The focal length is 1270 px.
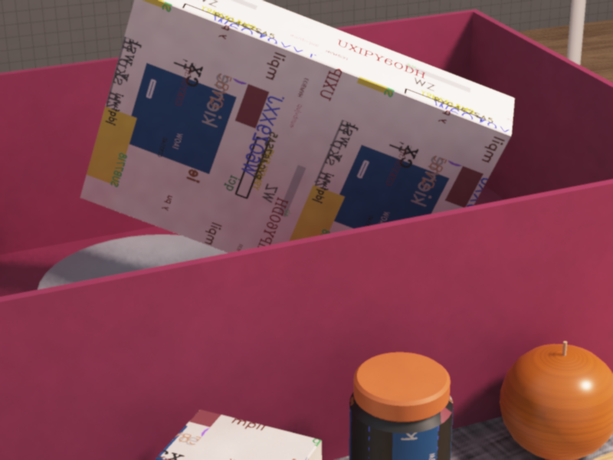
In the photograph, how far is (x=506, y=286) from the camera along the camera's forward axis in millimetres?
866

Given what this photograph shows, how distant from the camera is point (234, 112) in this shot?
937 millimetres

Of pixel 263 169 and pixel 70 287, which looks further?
pixel 263 169

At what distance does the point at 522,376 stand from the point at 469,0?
361.4 cm

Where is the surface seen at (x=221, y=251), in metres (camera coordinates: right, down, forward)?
(-0.074, 0.019, 1.107)

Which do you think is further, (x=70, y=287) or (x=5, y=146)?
(x=5, y=146)

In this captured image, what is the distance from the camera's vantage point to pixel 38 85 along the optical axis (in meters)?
1.094

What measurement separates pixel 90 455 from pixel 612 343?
386mm

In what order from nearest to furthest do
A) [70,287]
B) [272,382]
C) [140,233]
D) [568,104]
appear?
[70,287] < [272,382] < [568,104] < [140,233]

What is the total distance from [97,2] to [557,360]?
3.244 meters

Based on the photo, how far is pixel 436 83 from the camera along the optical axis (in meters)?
0.927

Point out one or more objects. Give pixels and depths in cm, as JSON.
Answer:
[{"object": "jar", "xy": [401, 409], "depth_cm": 75.8}]

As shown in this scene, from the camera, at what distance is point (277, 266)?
2.588 feet

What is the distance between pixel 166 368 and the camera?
0.788 meters

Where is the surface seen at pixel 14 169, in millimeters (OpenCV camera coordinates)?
(-256, -53, 1117)

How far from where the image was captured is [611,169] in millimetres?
1057

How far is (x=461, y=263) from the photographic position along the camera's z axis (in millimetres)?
843

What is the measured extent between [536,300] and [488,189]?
389 mm
